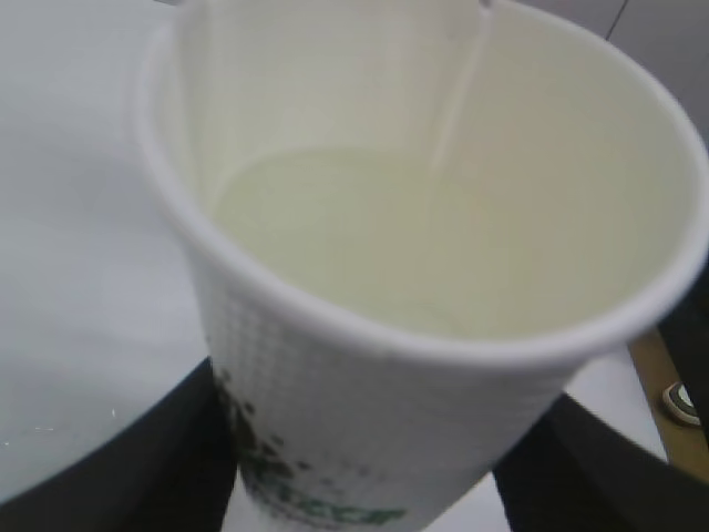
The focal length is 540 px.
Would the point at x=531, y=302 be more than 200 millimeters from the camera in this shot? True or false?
False.
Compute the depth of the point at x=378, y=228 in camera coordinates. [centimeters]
13.1 centimeters.
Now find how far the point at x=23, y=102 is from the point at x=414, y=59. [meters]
0.331 meters.
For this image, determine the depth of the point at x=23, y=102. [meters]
0.348 meters.
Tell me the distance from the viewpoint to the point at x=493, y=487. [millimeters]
219 millimeters.
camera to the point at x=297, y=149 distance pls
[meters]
0.115 meters.
